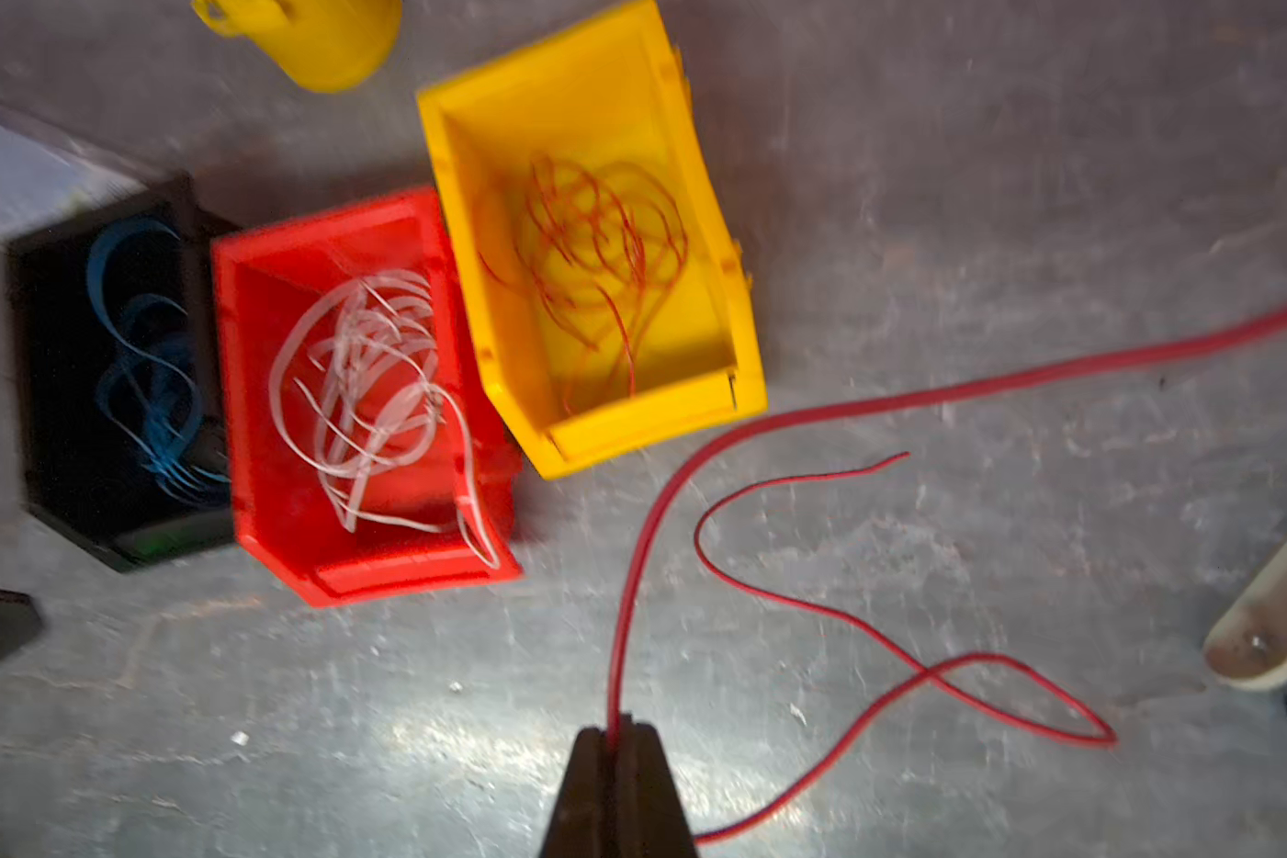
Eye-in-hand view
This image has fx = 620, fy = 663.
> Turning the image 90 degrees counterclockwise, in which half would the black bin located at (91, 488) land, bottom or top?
bottom
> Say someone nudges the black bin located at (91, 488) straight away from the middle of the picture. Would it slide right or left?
left
